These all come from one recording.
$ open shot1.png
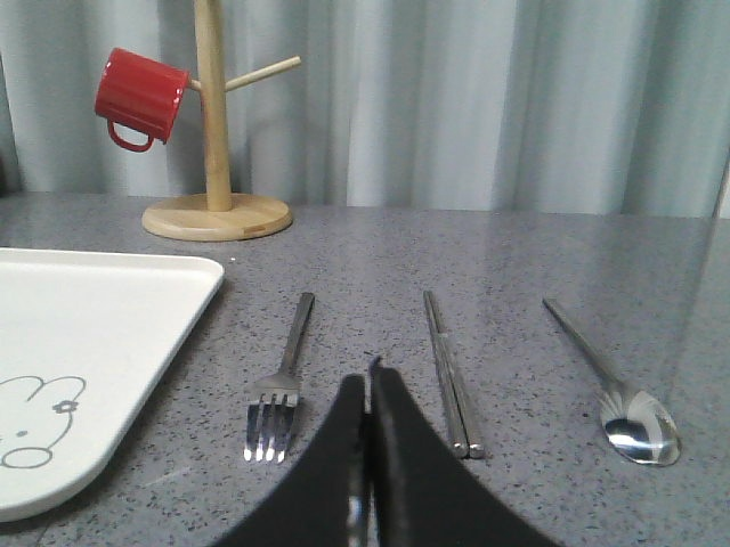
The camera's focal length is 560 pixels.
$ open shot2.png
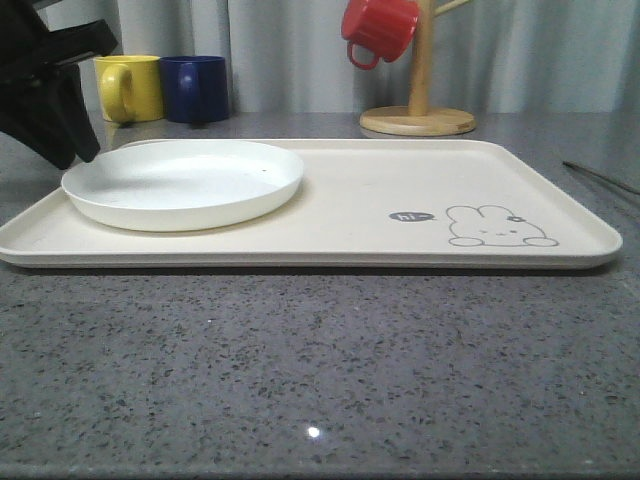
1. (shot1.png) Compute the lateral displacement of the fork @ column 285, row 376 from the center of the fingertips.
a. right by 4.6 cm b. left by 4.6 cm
b
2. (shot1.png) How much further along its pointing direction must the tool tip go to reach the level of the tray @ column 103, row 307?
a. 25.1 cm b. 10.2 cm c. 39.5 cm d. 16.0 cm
a
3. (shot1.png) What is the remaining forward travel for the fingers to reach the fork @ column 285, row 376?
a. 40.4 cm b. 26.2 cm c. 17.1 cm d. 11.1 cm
c
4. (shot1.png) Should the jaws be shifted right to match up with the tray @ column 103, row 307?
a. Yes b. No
b
